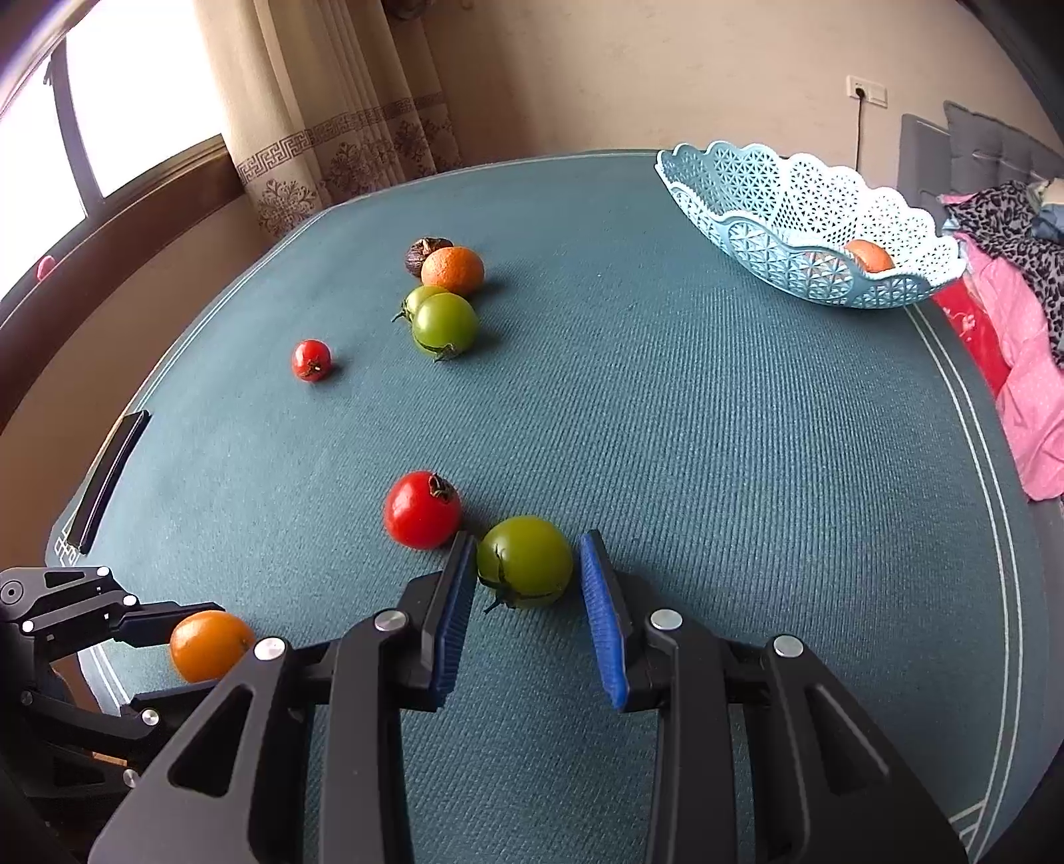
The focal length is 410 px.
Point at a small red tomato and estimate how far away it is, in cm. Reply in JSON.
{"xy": [311, 359], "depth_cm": 22.4}
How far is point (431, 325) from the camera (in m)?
0.20
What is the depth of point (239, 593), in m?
0.15
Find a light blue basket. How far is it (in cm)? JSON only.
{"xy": [798, 220], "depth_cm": 24.0}
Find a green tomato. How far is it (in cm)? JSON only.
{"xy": [526, 562], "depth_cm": 11.0}
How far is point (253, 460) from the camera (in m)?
0.20
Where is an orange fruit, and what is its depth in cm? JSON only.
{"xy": [453, 270], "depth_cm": 23.0}
